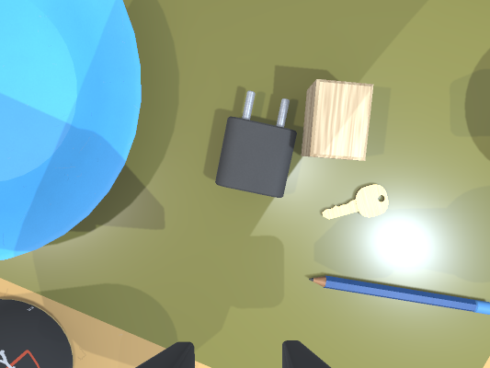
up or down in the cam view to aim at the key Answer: Up.
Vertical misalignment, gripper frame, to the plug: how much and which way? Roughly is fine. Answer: 6 centimetres up.
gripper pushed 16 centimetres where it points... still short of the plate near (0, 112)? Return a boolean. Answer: False
